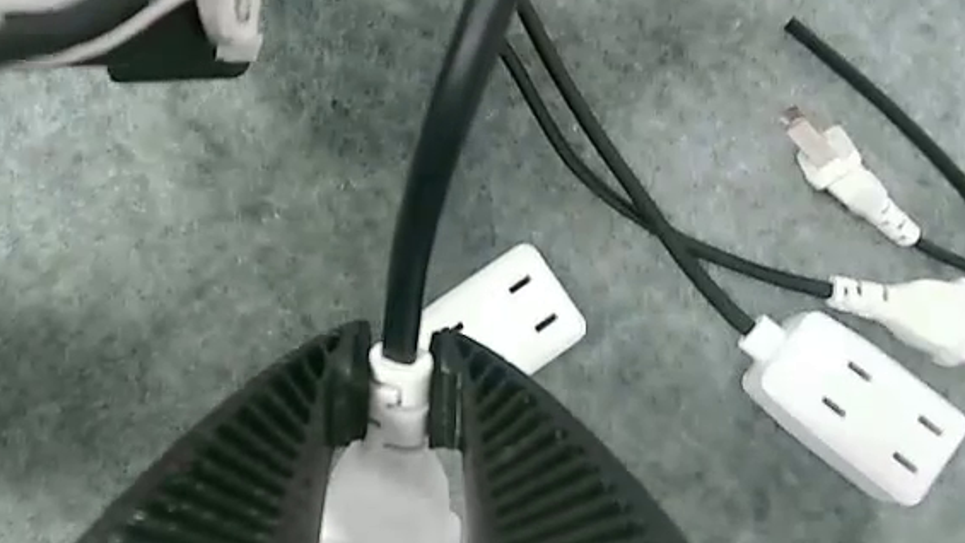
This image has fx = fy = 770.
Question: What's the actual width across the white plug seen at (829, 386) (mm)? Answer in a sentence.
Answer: It measures about 32 millimeters.

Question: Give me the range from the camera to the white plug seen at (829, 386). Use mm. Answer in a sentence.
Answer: It's 208 millimeters away.

